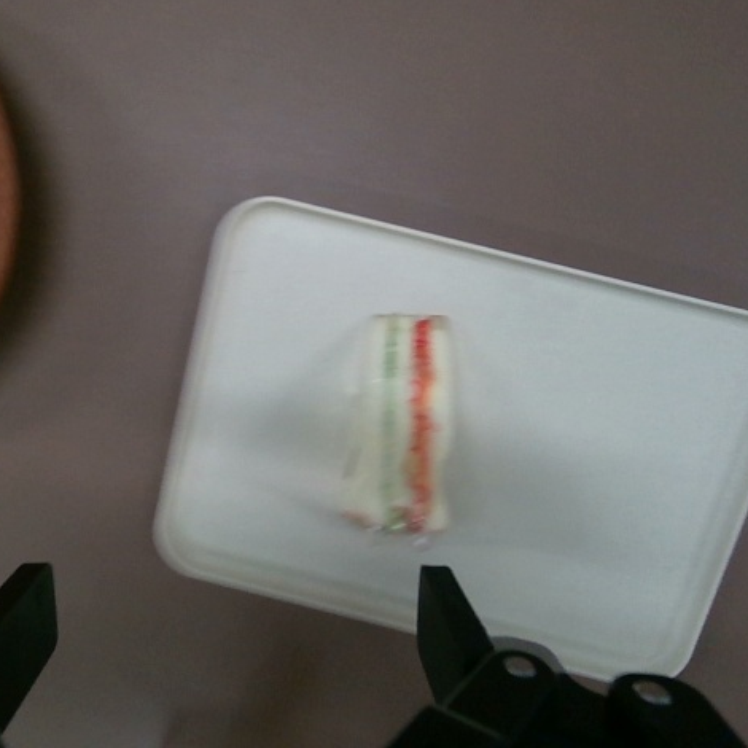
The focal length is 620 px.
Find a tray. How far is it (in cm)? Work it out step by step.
Position in the image: (621, 409)
Endpoints: (187, 376), (745, 512)
Size in pixels = √((745 - 187)² + (512 - 376)²) = 574 px
Actual size ≈ 38.4 cm
Distance from the camera = focal length · actual size / size in pixels = 620 · 38.4 / 574 = 41.5 cm
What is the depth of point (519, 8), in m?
0.37
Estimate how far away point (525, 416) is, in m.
0.41
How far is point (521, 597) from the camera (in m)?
0.43
